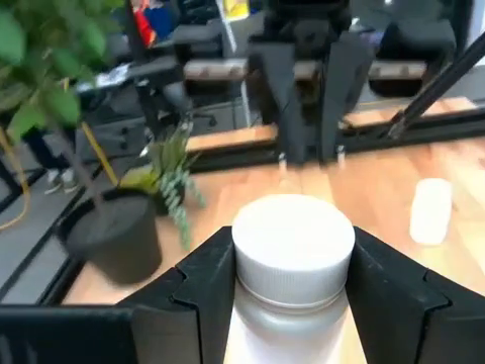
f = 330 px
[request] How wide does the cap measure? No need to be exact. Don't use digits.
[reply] three centimetres
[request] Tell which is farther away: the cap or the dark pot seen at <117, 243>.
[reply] the dark pot
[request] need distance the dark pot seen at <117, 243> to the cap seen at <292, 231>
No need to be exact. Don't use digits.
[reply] thirty-three centimetres
